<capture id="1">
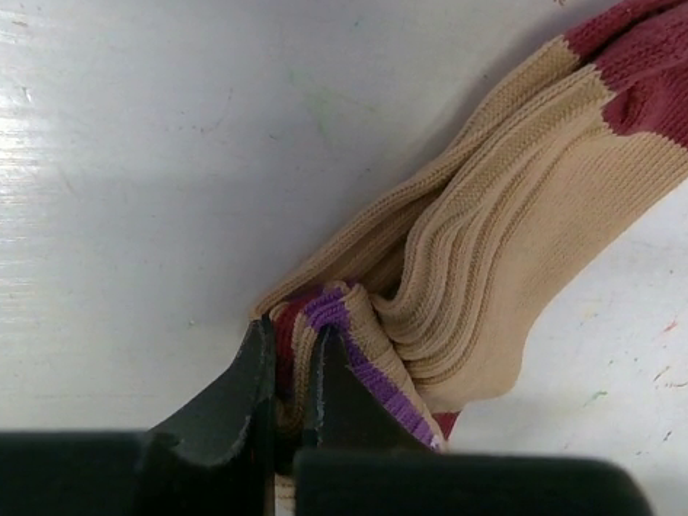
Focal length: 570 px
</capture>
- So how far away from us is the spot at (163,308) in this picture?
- About 15.1 cm
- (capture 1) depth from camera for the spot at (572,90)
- About 13.6 cm
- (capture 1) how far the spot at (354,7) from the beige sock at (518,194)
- About 6.2 cm
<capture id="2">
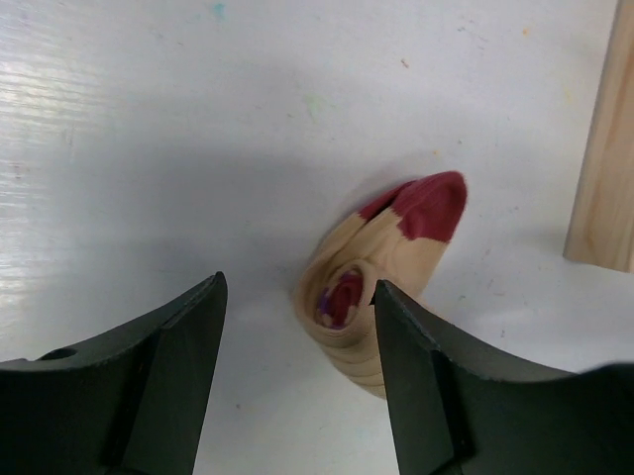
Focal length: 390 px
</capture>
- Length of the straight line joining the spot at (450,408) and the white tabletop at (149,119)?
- About 15.1 cm
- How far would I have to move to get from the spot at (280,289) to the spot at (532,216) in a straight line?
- About 21.5 cm
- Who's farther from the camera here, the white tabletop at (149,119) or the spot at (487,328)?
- The spot at (487,328)
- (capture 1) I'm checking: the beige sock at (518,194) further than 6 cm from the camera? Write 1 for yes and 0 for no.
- 1
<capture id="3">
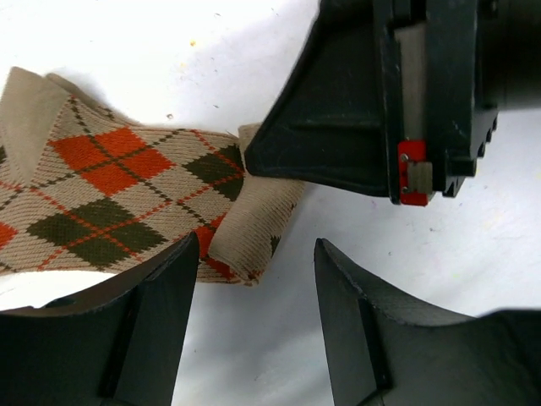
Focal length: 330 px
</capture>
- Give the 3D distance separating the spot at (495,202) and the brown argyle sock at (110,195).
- About 21.9 cm
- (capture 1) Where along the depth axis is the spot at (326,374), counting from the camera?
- About 10.4 cm
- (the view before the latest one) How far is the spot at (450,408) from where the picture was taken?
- About 6.6 cm
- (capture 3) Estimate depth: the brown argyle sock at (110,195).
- About 16.6 cm
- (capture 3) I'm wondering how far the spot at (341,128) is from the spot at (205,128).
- About 8.3 cm
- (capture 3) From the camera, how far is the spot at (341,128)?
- About 12.4 cm
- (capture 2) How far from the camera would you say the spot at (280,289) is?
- About 20.4 cm
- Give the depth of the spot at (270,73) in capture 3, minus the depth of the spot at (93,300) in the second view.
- 2.4 cm
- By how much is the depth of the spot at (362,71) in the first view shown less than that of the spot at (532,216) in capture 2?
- 16.6 cm
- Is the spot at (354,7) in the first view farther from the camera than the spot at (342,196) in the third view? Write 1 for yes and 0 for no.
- 0
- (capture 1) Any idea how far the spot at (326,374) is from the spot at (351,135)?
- About 6.4 cm
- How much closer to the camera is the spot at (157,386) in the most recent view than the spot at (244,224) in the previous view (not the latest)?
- 8.9 cm
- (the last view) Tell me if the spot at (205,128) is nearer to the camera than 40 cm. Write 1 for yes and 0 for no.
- 1
